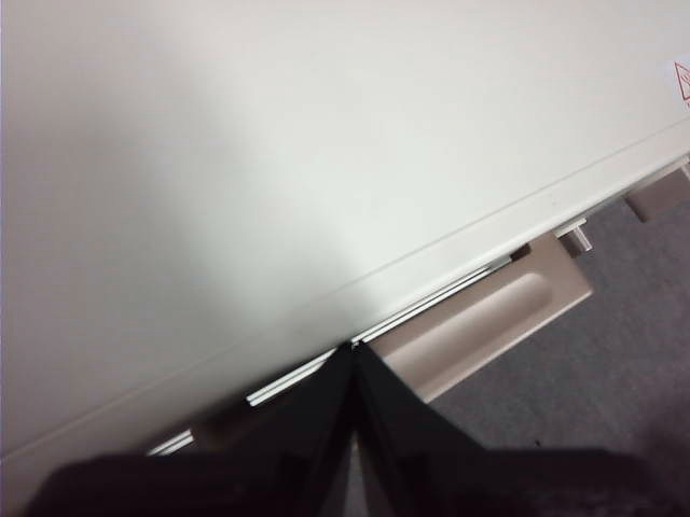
Guess how far the point at (333, 406) is from the lens. Measure in millimetres.
Answer: 95 mm
Guess how far the point at (622, 22) is from the lens. Measure in millimetres.
Answer: 167 mm
Guess how far the point at (350, 439) is from the lens. Measure in millimetres.
Answer: 116 mm
Guess how far the point at (334, 193) is from the lens. Measure in millimetres.
Answer: 127 mm
Guess how far the point at (496, 120) is from the lens. Measure in millimetres.
Answer: 144 mm
Guess how far the point at (432, 143) is from the lens. Measure in millimetres.
Answer: 137 mm
